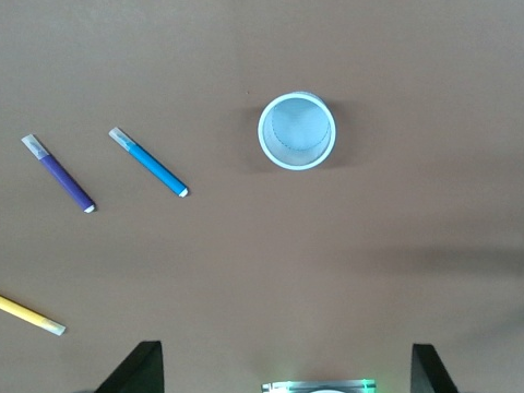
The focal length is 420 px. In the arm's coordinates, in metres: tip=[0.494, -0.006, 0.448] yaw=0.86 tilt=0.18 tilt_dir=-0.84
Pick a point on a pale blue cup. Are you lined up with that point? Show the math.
Pale blue cup: at (295, 130)
Where the gripper would land: (314, 163)
Offset right in the image ≈ -0.028 m
Offset up in the image ≈ 0.029 m
Image right, in the arm's axes = (cos(yaw), sin(yaw)) = (cos(0.86), sin(0.86)) = (0.652, 0.758)
Image up, in the arm's axes = (-sin(yaw), cos(yaw)) = (-0.758, 0.652)
Move = offset right × image right + offset up × image up = -0.028 × (0.652, 0.758) + 0.029 × (-0.758, 0.652) = (-0.040, -0.002) m
New position = tip + move = (0.494, -0.006) + (-0.040, -0.002) = (0.454, -0.008) m
Distance to move = √((-0.040)² + (-0.002)²) = 0.040 m
Lined up (within 0.02 m)? 0.040 ≥ 0.02, so no
